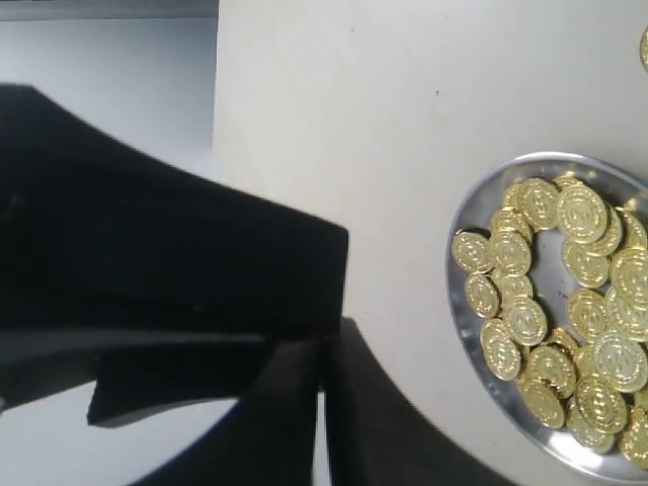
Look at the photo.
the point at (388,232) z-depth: 19.2 inches
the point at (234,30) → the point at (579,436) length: 27.4 inches
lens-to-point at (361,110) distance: 19.3 inches
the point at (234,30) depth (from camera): 30.5 inches
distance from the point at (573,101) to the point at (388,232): 9.0 inches
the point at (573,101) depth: 11.3 inches
